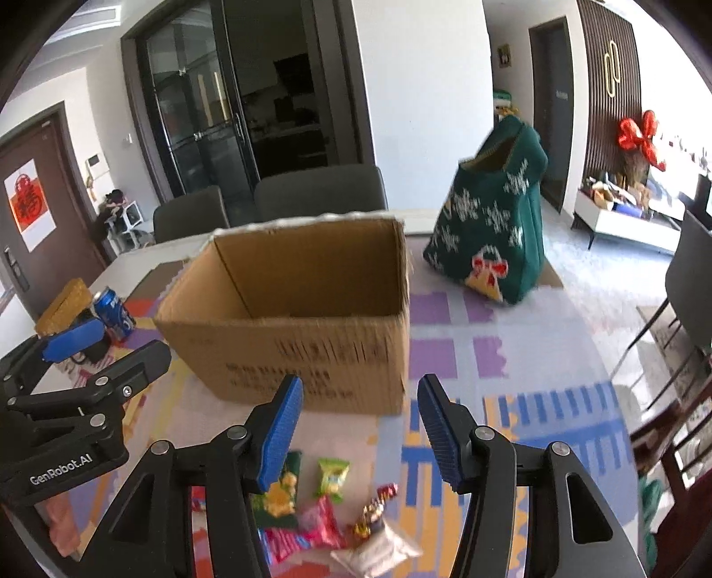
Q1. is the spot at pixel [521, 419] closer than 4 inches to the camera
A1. No

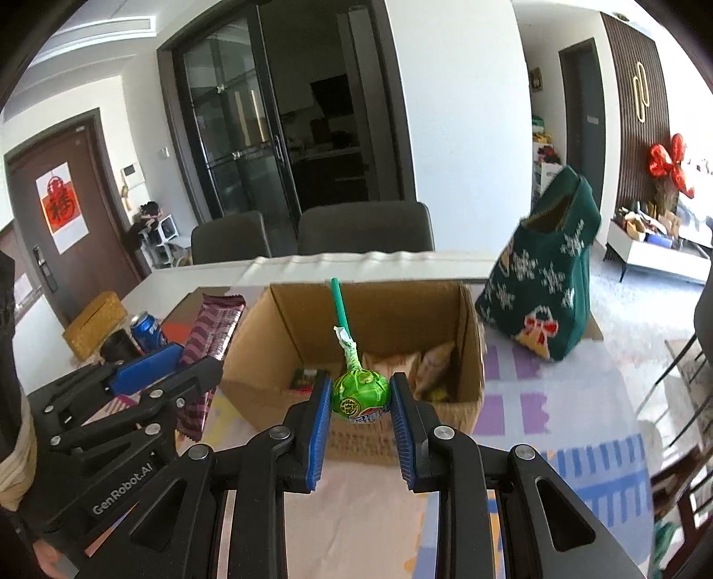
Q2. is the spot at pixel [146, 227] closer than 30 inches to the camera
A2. No

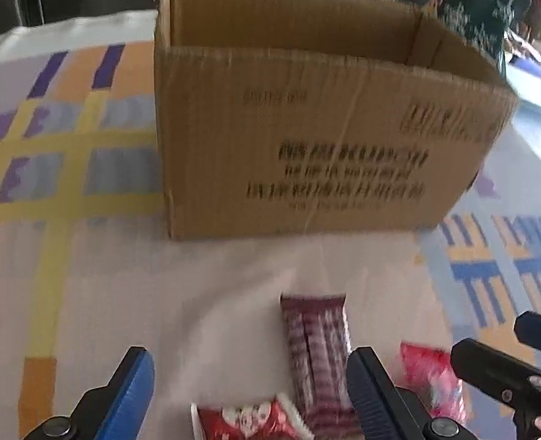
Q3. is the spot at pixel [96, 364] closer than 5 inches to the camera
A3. No

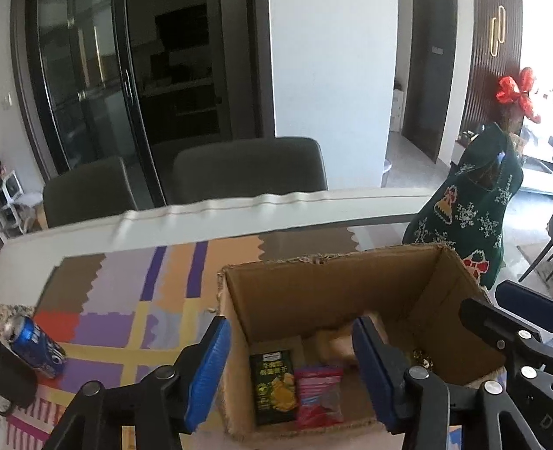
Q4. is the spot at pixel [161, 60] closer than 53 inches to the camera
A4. No

